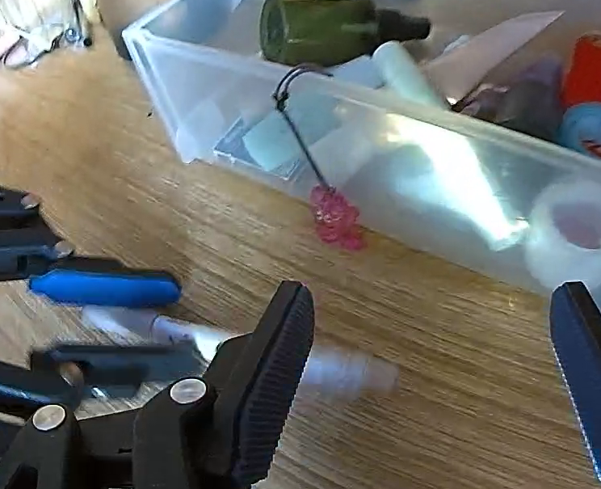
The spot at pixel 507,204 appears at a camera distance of 13.4 centimetres.
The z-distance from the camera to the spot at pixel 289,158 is 19.2 centimetres.
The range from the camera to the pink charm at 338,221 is 19.1 centimetres.
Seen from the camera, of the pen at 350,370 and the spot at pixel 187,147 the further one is the spot at pixel 187,147.
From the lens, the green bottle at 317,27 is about 21.9 centimetres away.
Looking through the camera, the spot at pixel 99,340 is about 19.9 centimetres away.
